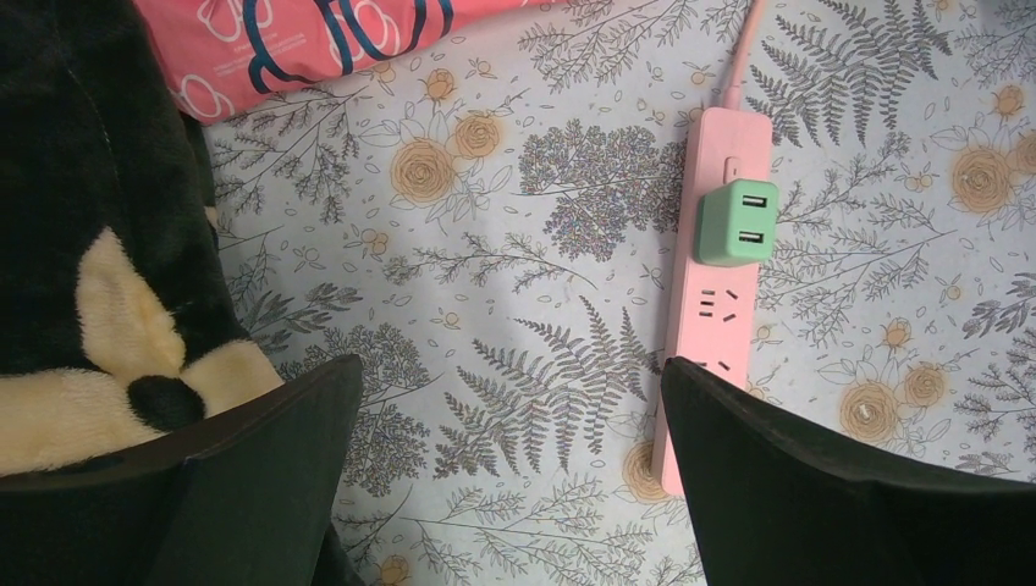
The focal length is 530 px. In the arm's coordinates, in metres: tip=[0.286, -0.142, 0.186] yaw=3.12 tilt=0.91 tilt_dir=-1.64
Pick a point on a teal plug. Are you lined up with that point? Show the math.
Teal plug: at (739, 206)
Where the gripper would land, going straight down: (501, 339)
Gap right in the image ≈ 0.117 m
Gap up in the image ≈ 0.068 m
Image right, in the arm's axes = (cos(yaw), sin(yaw)) = (cos(3.12), sin(3.12)) = (-1.000, 0.022)
Image up, in the arm's axes = (-sin(yaw), cos(yaw)) = (-0.022, -1.000)
Move = gap right × image right + gap up × image up = 0.117 × (-1.000, 0.022) + 0.068 × (-0.022, -1.000) = (-0.118, -0.065) m
New position = tip + move = (0.286, -0.142) + (-0.118, -0.065) = (0.168, -0.207) m
Length of the move = √((-0.118)² + (-0.065)²) = 0.135 m
Lined up (within 0.02 m)? 0.135 ≥ 0.02, so no
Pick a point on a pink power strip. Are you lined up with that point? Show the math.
Pink power strip: at (732, 133)
Where the gripper would land, going straight down: (501, 339)
Gap right in the image ≈ 0.135 m
Gap up in the image ≈ 0.121 m
Image right, in the arm's axes = (cos(yaw), sin(yaw)) = (cos(3.12), sin(3.12)) = (-1.000, 0.022)
Image up, in the arm's axes = (-sin(yaw), cos(yaw)) = (-0.022, -1.000)
Move = gap right × image right + gap up × image up = 0.135 × (-1.000, 0.022) + 0.121 × (-0.022, -1.000) = (-0.138, -0.118) m
New position = tip + move = (0.286, -0.142) + (-0.138, -0.118) = (0.148, -0.260) m
Length of the move = √((-0.138)² + (-0.118)²) = 0.182 m
Lined up (within 0.02 m)? 0.182 ≥ 0.02, so no
